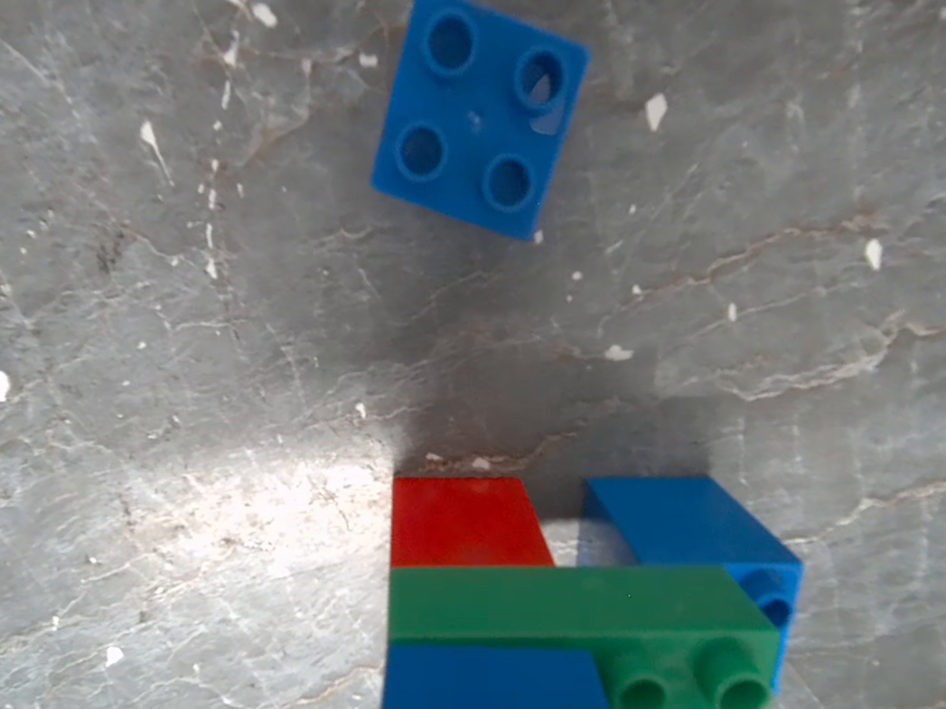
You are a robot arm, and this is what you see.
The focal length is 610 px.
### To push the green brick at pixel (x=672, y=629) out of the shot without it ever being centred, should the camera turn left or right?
left

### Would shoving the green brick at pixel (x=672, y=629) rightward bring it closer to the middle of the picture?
no

